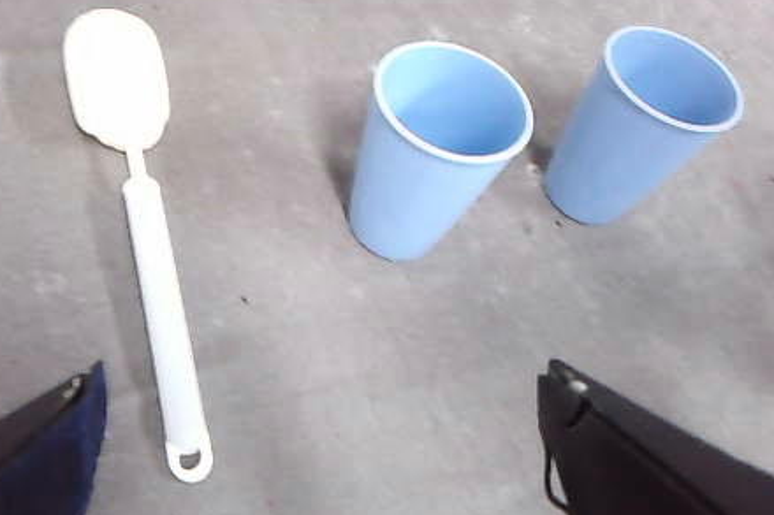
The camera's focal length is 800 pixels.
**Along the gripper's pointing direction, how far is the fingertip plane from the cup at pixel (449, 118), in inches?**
12.8

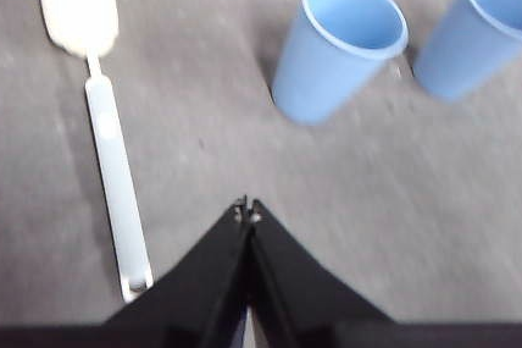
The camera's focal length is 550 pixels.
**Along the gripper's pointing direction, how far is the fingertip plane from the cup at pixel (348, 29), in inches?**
13.0

